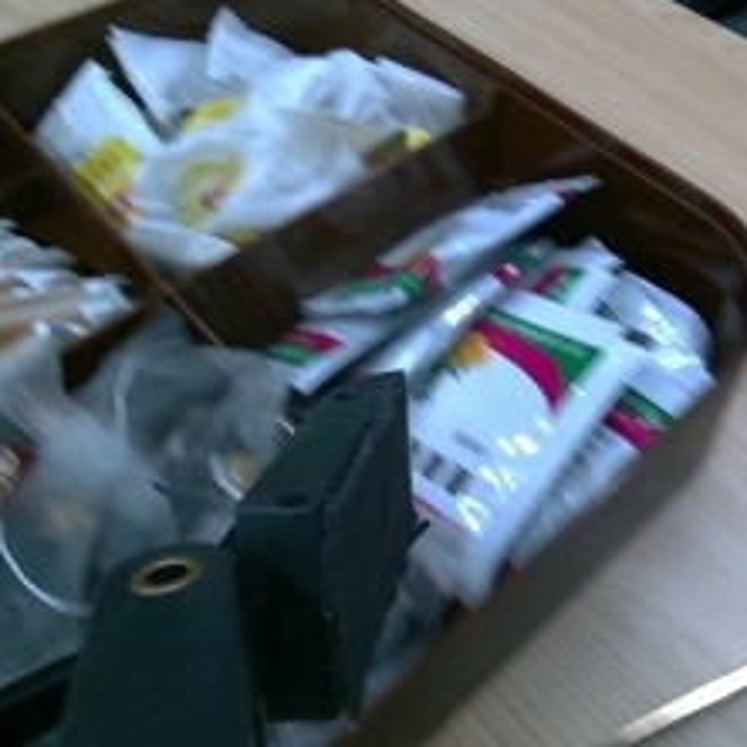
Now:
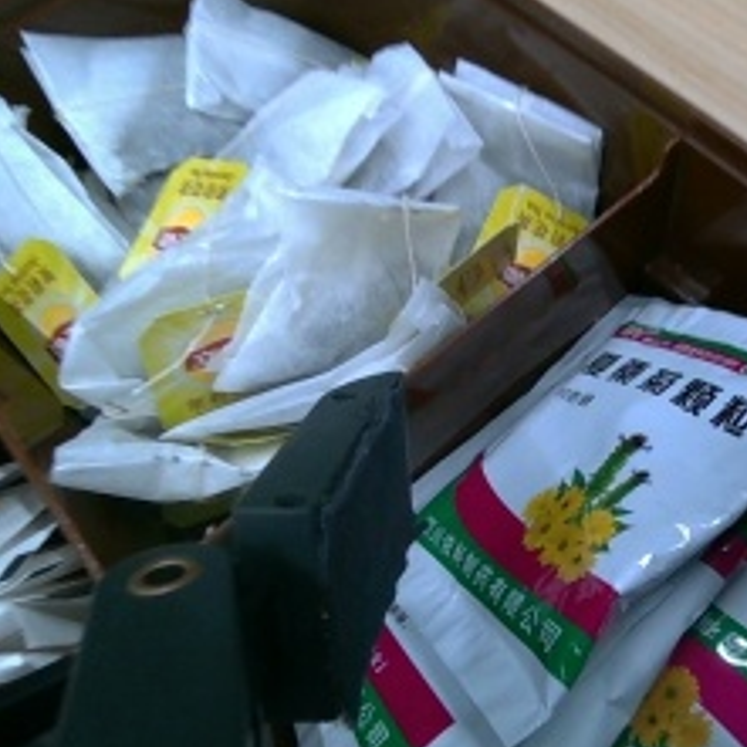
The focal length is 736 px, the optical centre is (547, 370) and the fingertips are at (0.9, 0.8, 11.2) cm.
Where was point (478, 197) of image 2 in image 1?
[387, 131]
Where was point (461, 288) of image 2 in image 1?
[369, 162]
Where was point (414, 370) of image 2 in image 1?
[337, 203]
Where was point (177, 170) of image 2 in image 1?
[200, 107]
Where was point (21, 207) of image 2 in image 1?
[102, 123]
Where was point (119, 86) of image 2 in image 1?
[166, 63]
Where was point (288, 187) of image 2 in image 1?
[273, 104]
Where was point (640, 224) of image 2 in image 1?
[483, 148]
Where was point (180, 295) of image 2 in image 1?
[206, 155]
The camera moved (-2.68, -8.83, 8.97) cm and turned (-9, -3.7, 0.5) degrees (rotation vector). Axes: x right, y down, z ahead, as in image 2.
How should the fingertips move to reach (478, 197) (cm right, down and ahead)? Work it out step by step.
In image 1: (387, 131)
Lens distortion: small
With the camera's turn undone = (387, 131) rotated by (9, 3.7, -0.5) degrees = (425, 0)
Disparity in y = 0 − 197 = -197 px
Pixels from centre = 0 − 370 = -370 px
Depth = (focal length × move down − pixels from centre × move ahead) ÷ disparity = (736 × (-8.83) − (-370) × 8.97) ÷ (-197) = (-6498.88 − (-3318.9)) ÷ (-197) = -3179.98 ÷ (-197) = 16.1 cm
Right of the camera = (x − centre x) × depth ÷ focal length = (478 − 547) × 16.1 ÷ 736 = -1.5 cm
Down from the camera = (y − centre y) × depth ÷ focal length = (197 − 370) × 16.1 ÷ 736 = -3.8 cm
From the fingertips = (right, down, depth) − fingertips = (-1.5, -3.8, 16.1) − (0.9, 0.8, 11.2) = (-2.4, -4.6, 4.9) cm
Between the fingers? no
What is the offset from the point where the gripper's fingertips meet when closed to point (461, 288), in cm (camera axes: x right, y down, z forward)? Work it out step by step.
In image 1: (369, 162)
Lens distortion: small
With the camera's turn undone = (369, 162) rotated by (9, 3.7, -0.5) degrees = (407, 36)
Disparity in y = 36 − 288 = -252 px
Pixels from centre = 36 − 370 = -334 px
Depth = (focal length × move down − pixels from centre × move ahead) ÷ disparity = (736 × (-8.83) − (-334) × 8.97) ÷ (-252) = (-6498.88 − (-2995.98)) ÷ (-252) = -3502.9 ÷ (-252) = 13.9 cm
Right of the camera = (x − centre x) × depth ÷ focal length = (461 − 547) × 13.9 ÷ 736 = -1.6 cm
Down from the camera = (y − centre y) × depth ÷ focal length = (288 − 370) × 13.9 ÷ 736 = -1.5 cm
From the fingertips = (right, down, depth) − fingertips = (-1.6, -1.5, 13.9) − (0.9, 0.8, 11.2) = (-2.5, -2.3, 2.7) cm
Between the fingers? no
